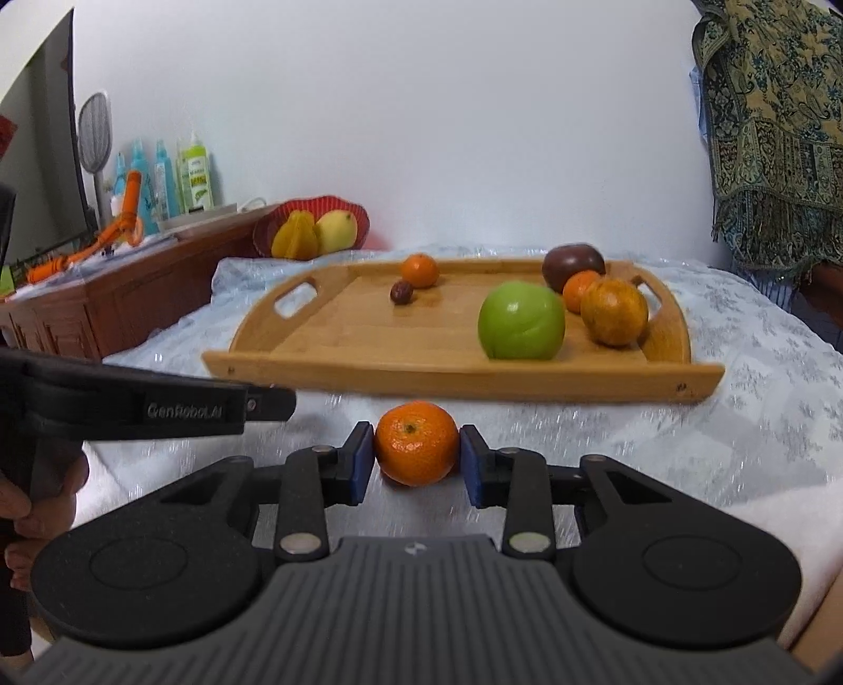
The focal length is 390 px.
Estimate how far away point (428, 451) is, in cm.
12.9
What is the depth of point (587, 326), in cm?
27.3
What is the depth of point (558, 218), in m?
0.72
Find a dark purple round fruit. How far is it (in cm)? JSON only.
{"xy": [566, 260], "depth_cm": 36.1}
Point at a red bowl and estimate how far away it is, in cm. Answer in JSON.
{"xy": [267, 227], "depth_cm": 69.3}
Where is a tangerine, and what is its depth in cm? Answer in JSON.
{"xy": [417, 436], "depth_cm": 13.1}
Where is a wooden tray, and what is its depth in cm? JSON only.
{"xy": [349, 341], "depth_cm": 32.9}
